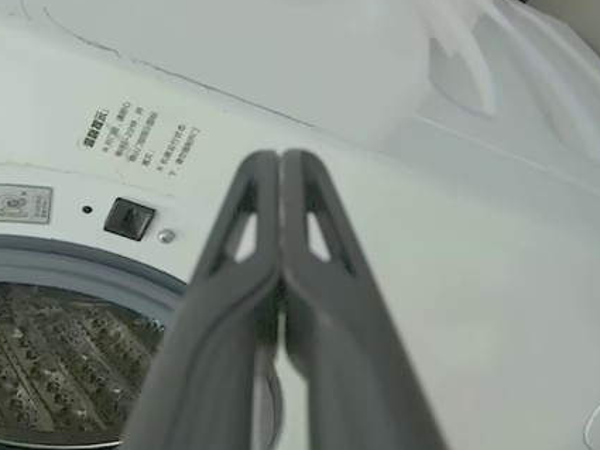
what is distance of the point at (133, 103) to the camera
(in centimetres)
30.8

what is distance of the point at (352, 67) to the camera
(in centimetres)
41.3

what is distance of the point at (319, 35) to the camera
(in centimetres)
42.5

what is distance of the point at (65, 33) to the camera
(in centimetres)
28.7

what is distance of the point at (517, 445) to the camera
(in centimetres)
52.1

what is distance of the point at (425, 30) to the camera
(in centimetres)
54.9

